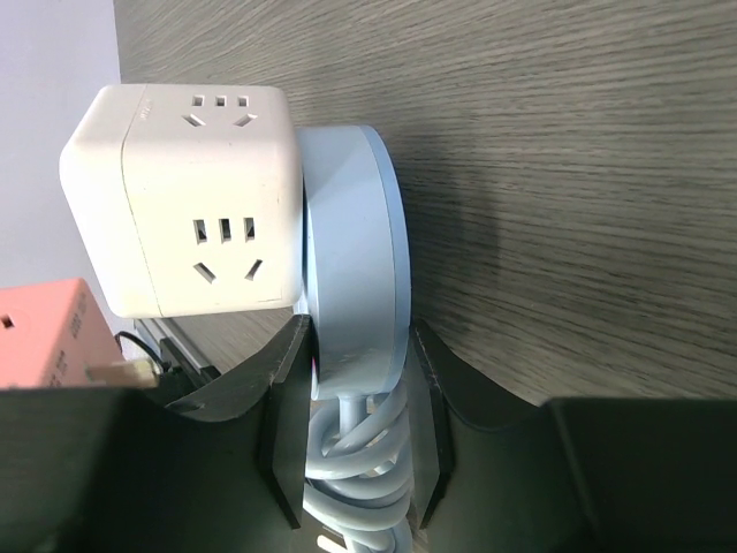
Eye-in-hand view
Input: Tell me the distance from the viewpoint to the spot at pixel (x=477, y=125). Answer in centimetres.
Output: The spot at pixel (x=477, y=125) sits about 15.4 centimetres away.
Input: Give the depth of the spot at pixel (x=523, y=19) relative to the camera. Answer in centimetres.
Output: About 13.6 centimetres from the camera.
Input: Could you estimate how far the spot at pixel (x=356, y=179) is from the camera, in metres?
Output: The depth is 0.124 metres.
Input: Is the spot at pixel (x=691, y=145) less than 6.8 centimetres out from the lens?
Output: No.
